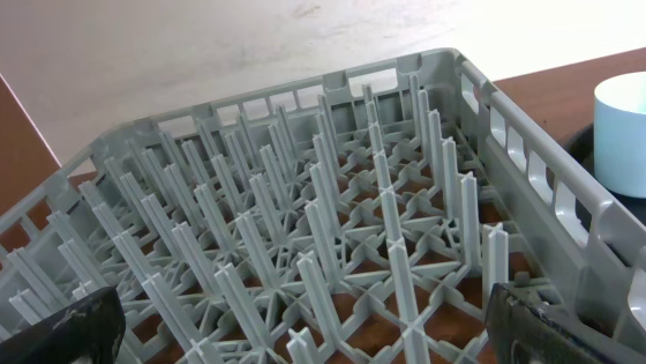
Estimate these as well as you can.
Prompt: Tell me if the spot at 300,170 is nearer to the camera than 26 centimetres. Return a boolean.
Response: false

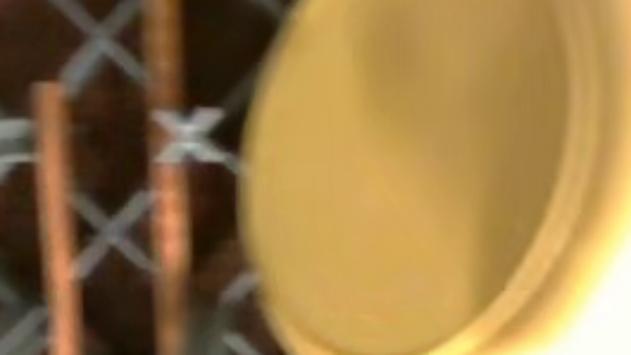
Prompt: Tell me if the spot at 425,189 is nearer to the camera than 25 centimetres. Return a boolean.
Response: true

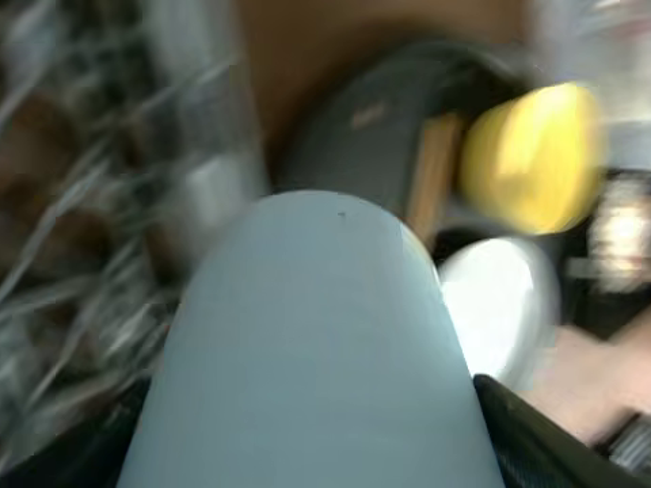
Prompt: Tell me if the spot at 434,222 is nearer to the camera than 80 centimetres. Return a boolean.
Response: true

